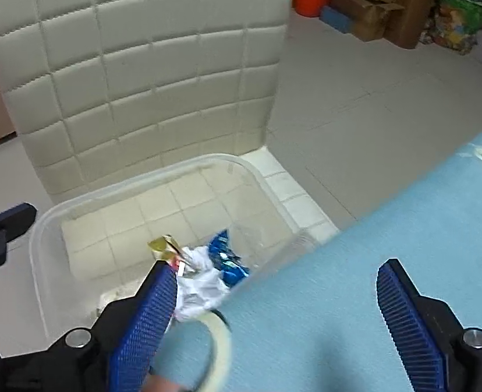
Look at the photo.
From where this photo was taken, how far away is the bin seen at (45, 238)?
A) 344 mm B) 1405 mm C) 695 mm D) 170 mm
A
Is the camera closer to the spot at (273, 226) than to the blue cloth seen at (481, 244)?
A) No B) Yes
A
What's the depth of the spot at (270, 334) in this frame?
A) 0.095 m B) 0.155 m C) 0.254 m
B
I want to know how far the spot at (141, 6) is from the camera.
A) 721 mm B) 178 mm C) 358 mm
C
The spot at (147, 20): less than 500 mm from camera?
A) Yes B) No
A
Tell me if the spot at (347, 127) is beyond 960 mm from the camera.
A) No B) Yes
B
